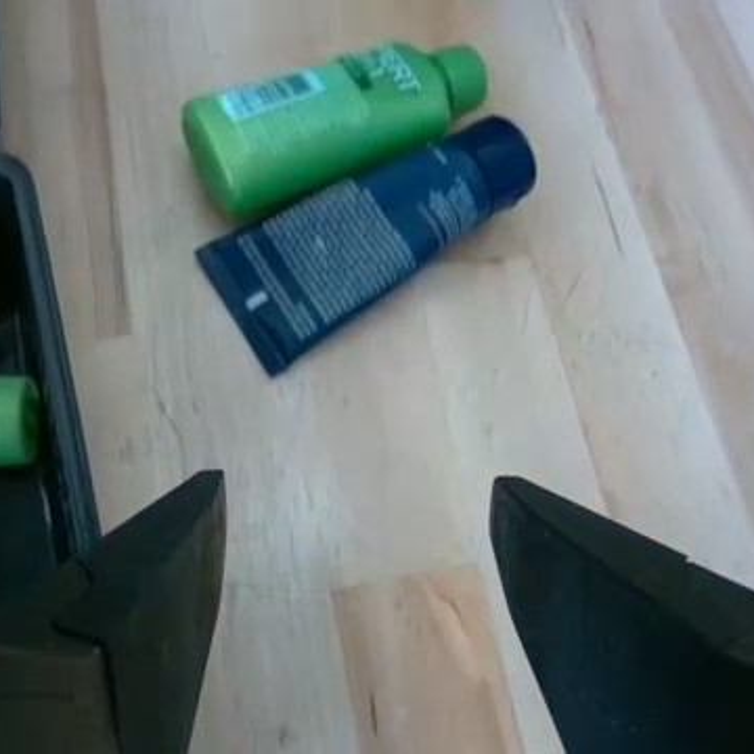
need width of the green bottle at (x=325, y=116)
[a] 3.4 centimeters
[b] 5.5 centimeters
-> [a]
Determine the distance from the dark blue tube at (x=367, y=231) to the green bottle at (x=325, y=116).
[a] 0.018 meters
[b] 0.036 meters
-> [b]
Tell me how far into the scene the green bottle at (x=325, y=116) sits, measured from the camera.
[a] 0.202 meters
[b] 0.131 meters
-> [a]
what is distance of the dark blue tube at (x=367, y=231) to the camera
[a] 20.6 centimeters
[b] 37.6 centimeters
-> [a]
